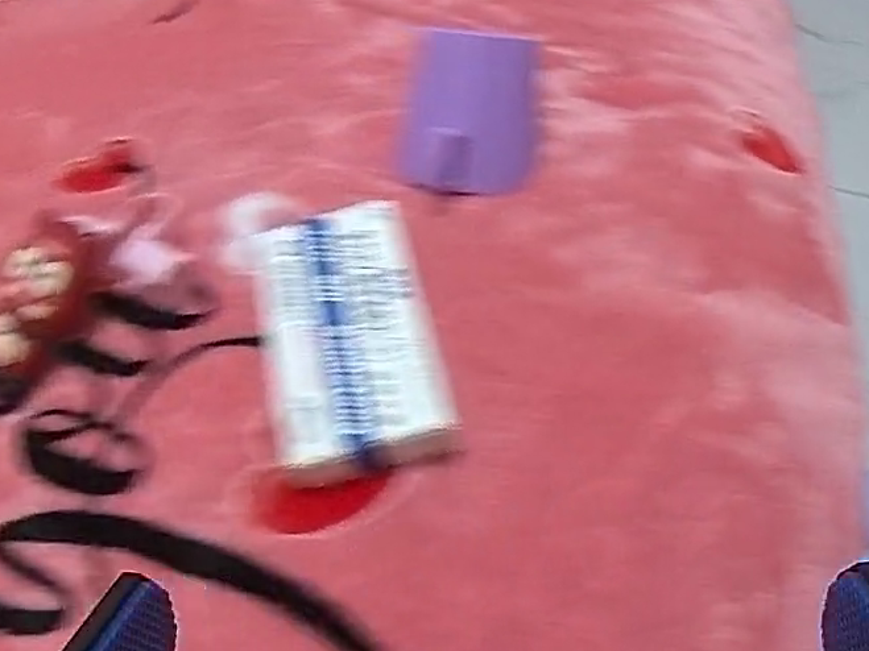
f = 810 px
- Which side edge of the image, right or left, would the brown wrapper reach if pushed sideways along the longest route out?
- right
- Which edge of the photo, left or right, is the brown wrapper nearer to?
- left
